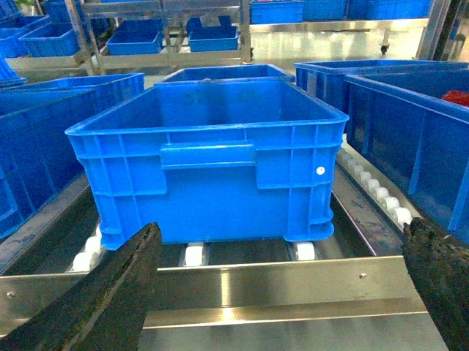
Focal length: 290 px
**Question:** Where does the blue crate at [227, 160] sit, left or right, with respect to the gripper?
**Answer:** left

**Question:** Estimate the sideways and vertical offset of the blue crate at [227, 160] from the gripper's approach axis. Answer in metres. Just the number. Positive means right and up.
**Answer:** (-0.024, -0.071)

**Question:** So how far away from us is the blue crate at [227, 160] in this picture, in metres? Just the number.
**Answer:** 0.322

